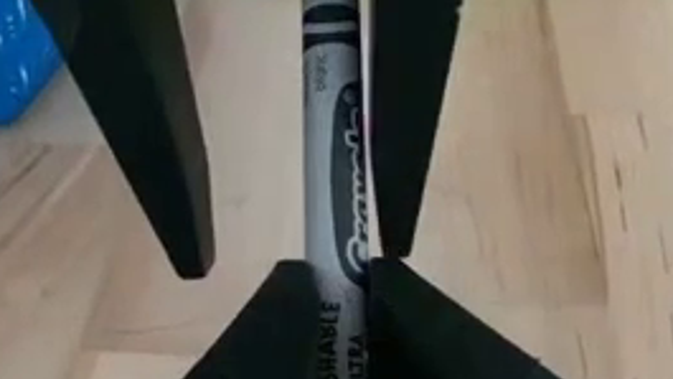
Question: Check which of the surface at column 278, row 237 and the surface at column 427, row 339 is farther from the camera.
A) the surface at column 427, row 339
B) the surface at column 278, row 237
Answer: B

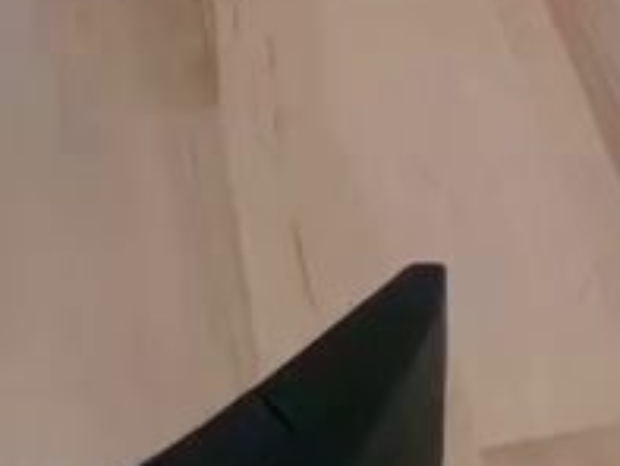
Question: Check which of the surface at column 401, row 341 and the surface at column 1, row 206 is farther from the camera.
A) the surface at column 401, row 341
B) the surface at column 1, row 206
Answer: B

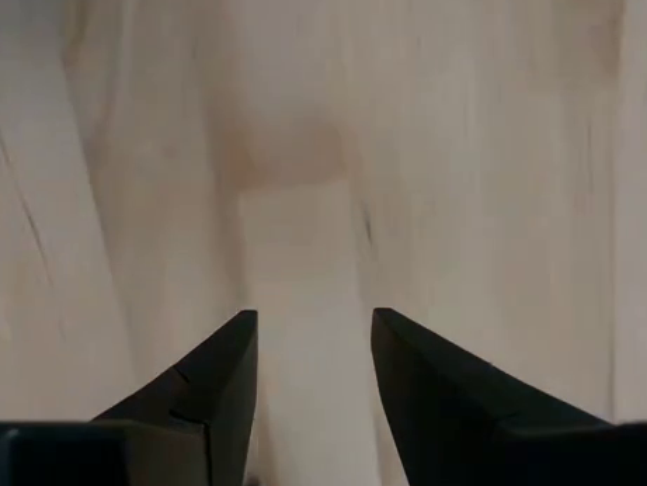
Question: Check which of the surface at column 407, row 451 and the surface at column 54, row 141 is farther from the camera.
A) the surface at column 54, row 141
B) the surface at column 407, row 451
Answer: A

